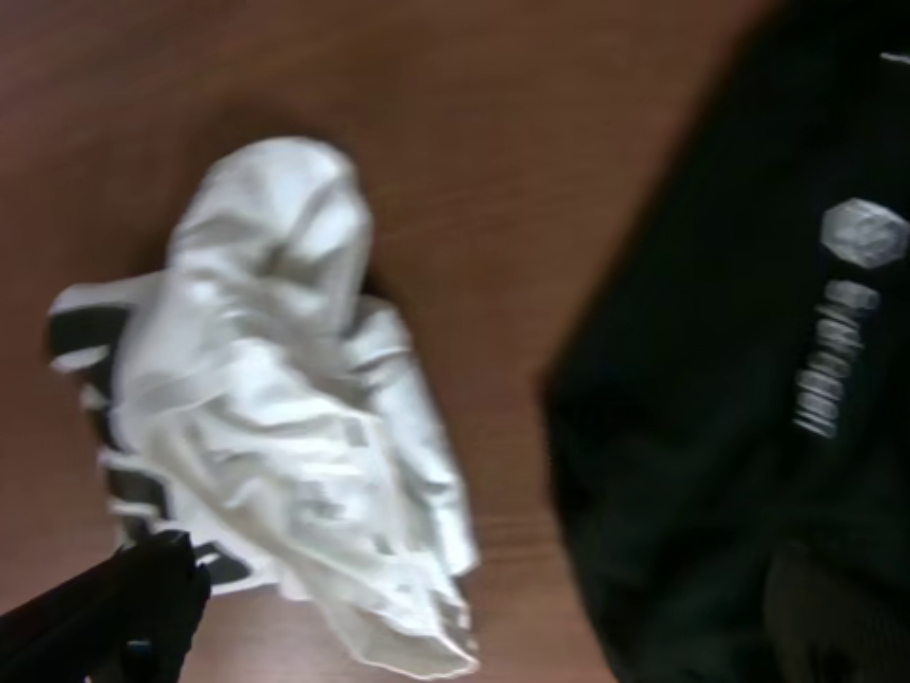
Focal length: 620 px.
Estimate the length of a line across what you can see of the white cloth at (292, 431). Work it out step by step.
Physical size ≈ 15.7 cm
Endpoints: (115, 494), (423, 386)
Size in the image = sqrt((423 - 115)^2 + (494 - 386)^2) = 326 px
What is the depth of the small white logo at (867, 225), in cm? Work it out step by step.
Physical size ≈ 2.3 cm
Endpoints: (854, 262), (876, 205)
Size in the image = sqrt((876 - 854)^2 + (262 - 205)^2) = 61 px
Depth = focal length * physical size / size in the image = 620 * 2.3 / 61 = 23.4 cm
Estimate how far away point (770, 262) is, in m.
0.26
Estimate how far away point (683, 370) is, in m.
0.27
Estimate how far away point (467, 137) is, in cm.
28.7
